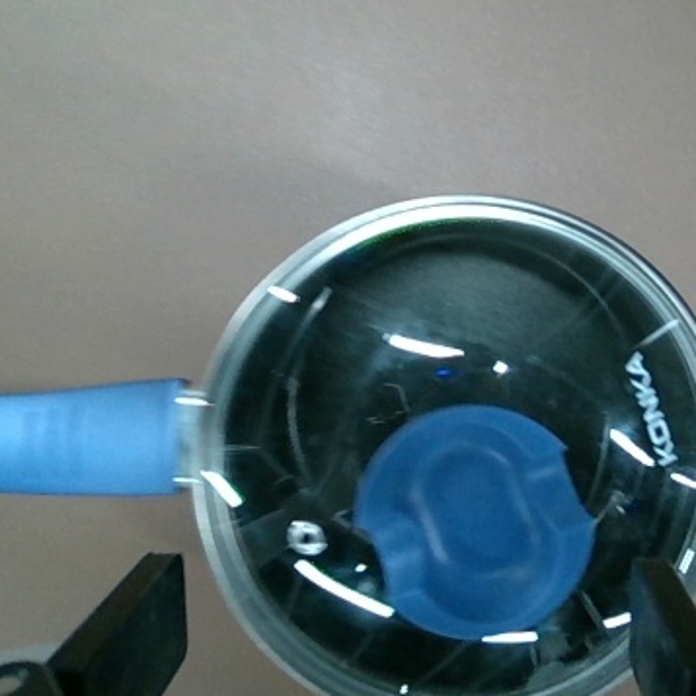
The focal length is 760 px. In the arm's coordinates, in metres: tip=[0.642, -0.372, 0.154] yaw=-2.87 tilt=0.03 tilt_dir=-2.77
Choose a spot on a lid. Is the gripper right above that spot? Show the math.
Lid: at (466, 414)
Spot straight below the gripper: (414, 526)
Offset right in the picture: about 0.014 m
Offset up in the picture: about 0.028 m
Picture right, in the arm's axes = (cos(yaw), sin(yaw)) = (cos(-2.87), sin(-2.87)) = (-0.963, -0.268)
Picture up, in the arm's axes = (-sin(yaw), cos(yaw)) = (0.268, -0.963)
Move = offset right * picture right + offset up * picture up = 0.014 * (-0.963, -0.268) + 0.028 * (0.268, -0.963) = (-0.006, -0.031) m
Goal = tip + move = (0.642, -0.372) + (-0.006, -0.031) = (0.636, -0.403) m
Distance to move = sqrt((-0.006)^2 + (-0.031)^2) = 0.032 m
Lined up (within 0.02 m)? 0.032 >= 0.02, so no
